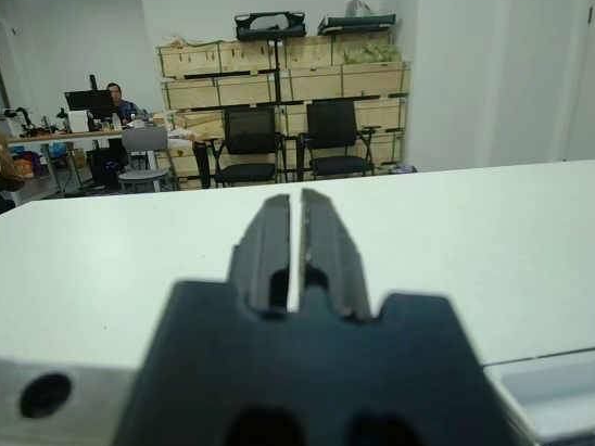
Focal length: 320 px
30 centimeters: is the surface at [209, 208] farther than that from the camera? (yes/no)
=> yes
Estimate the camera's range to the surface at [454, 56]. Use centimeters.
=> I'd estimate 219.7 centimeters.
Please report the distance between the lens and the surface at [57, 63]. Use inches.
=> 153.4 inches from the camera.
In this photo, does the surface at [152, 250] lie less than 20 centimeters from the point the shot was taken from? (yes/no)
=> no
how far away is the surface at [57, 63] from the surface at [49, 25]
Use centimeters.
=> Somewhere around 43.1 centimeters.
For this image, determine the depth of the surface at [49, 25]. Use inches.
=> Estimated at 148.7 inches.
